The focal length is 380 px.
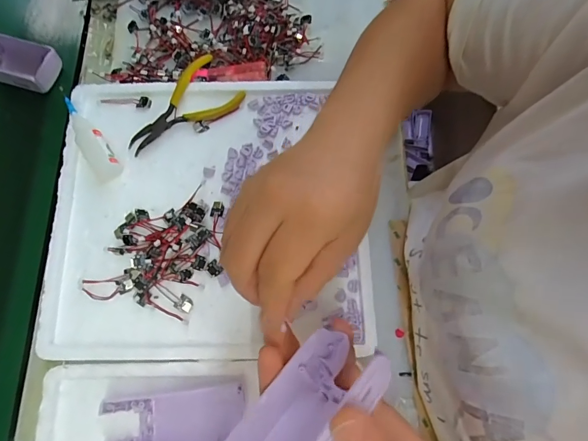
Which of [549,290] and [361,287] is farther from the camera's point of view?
[361,287]

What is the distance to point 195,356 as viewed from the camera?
29.9cm

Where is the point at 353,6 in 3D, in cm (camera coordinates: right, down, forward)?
(6.5, -24.1, 43.6)

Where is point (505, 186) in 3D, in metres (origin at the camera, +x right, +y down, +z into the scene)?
(0.127, -0.021, 0.244)

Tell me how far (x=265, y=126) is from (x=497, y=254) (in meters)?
0.220

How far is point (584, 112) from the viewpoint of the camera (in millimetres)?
219

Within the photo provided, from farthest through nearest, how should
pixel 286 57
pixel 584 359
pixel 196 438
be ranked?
pixel 286 57, pixel 196 438, pixel 584 359

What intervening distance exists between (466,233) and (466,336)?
0.205 ft

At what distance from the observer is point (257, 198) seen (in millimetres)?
200

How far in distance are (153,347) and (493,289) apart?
0.805 ft

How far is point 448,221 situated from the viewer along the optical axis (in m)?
0.268

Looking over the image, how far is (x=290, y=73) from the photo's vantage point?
0.400m

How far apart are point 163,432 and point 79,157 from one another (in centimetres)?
24.2

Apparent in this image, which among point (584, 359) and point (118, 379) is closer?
point (584, 359)

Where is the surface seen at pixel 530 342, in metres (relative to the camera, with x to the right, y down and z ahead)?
(0.125, 0.065, 0.216)

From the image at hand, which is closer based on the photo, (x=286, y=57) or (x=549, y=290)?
(x=549, y=290)

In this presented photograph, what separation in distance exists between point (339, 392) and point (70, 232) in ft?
0.844

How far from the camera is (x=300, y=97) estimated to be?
0.371 m

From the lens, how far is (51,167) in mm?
374

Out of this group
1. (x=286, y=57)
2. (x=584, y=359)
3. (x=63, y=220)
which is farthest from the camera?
(x=286, y=57)

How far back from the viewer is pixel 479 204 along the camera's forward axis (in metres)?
0.254

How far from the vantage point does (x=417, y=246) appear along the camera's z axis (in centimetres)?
33.2

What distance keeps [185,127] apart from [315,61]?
15.6 cm
